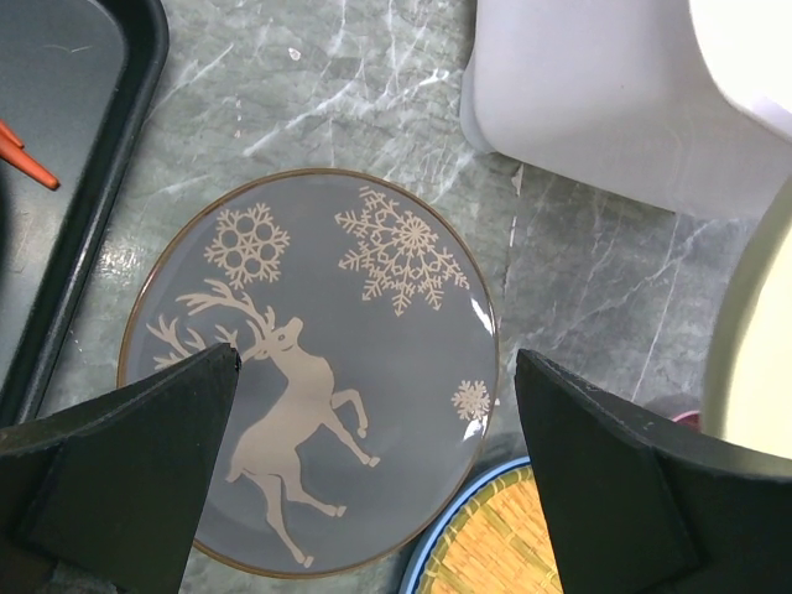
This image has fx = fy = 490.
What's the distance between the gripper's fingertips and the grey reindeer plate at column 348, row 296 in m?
0.128 m
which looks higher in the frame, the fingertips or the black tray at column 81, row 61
the black tray at column 81, row 61
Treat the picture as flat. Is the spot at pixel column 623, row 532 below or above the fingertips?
below
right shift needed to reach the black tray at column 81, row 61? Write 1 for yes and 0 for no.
0
